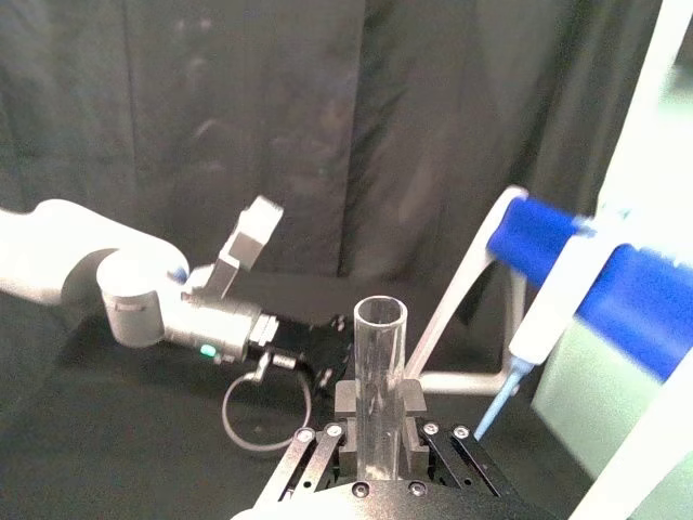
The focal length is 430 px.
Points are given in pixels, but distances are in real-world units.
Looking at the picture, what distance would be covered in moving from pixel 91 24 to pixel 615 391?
3.643 ft

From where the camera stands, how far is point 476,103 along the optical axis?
782 mm

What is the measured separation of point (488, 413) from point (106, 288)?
36.1 centimetres

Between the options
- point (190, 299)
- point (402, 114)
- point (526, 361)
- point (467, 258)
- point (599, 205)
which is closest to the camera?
point (526, 361)

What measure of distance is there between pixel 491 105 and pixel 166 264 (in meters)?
0.644

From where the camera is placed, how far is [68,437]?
1.334 feet

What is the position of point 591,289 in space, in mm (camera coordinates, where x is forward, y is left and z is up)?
(336, -195, -23)

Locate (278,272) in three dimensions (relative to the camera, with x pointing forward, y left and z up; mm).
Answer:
(859, 134, -24)

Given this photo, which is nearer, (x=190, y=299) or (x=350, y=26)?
(x=190, y=299)

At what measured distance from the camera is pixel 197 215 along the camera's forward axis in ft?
2.603

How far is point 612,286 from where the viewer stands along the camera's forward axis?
1.048 feet

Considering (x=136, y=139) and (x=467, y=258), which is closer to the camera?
(x=467, y=258)

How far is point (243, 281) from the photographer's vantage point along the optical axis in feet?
2.633

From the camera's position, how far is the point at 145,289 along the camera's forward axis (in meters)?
0.387

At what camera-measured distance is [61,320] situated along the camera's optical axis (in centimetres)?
85.1

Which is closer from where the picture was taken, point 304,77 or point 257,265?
point 304,77

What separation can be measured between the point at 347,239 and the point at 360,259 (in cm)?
5.4

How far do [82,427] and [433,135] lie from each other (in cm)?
69.7

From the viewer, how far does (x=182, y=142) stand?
29.21 inches

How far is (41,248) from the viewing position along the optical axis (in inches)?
15.68

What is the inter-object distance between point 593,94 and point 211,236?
749 mm

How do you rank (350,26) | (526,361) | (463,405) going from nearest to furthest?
(526,361), (463,405), (350,26)

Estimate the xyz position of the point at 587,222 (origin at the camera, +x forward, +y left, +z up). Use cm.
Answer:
(32.1, -18.3, 2.9)
